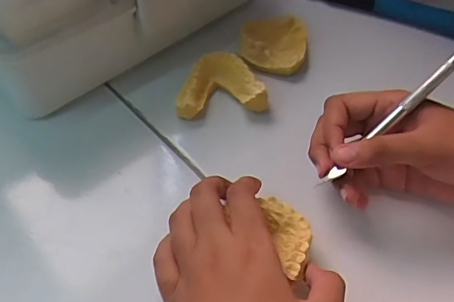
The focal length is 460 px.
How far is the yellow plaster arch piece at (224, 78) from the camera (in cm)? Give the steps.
Edge pixels: (176, 102), (269, 102)
Real size ≈ 7.4 cm
Size in the image = 269 - 176 = 93 px
Depth = focal length · real size / size in the image = 460 · 7.4 / 93 = 36.6 cm
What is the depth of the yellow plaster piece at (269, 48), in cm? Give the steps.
Edge pixels: (239, 45), (307, 45)
Real size ≈ 6.0 cm
Size in the image = 307 - 239 = 68 px
Depth = focal length · real size / size in the image = 460 · 6.0 / 68 = 40.6 cm
